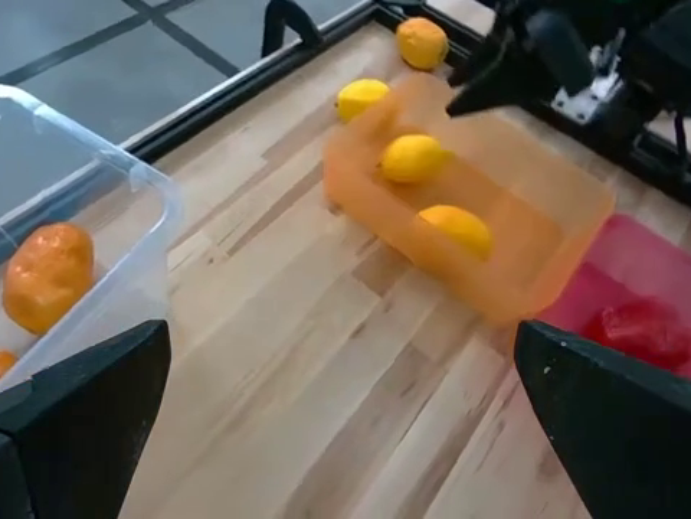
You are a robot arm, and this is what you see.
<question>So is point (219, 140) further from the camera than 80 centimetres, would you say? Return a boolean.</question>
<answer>False</answer>
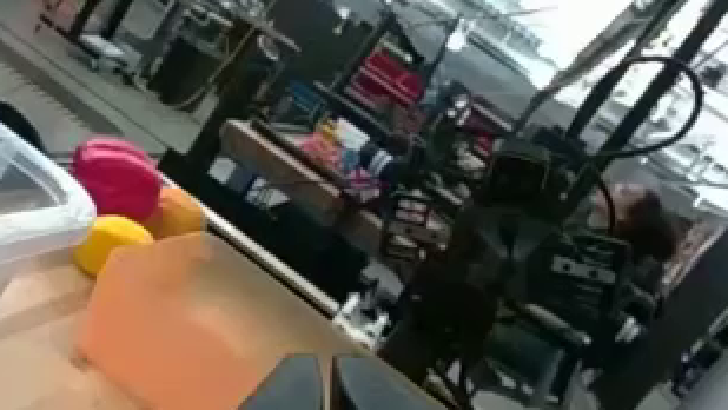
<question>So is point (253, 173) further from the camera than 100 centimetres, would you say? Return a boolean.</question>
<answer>True</answer>
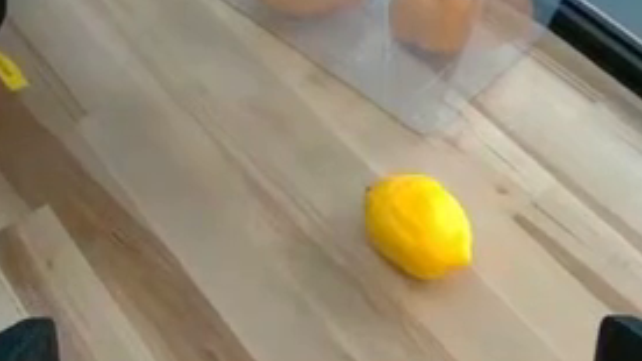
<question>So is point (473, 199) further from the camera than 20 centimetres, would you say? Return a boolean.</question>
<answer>True</answer>
